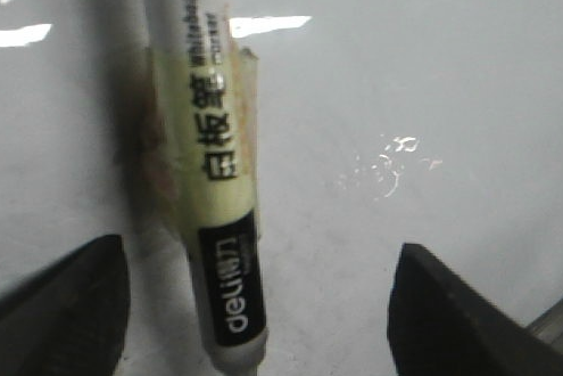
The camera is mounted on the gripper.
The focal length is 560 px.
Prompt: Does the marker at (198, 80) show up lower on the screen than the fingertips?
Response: no

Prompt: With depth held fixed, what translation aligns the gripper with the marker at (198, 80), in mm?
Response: 10 to the left / 45 up

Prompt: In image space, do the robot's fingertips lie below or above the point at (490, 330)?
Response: above

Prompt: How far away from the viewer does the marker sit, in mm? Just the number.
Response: 95

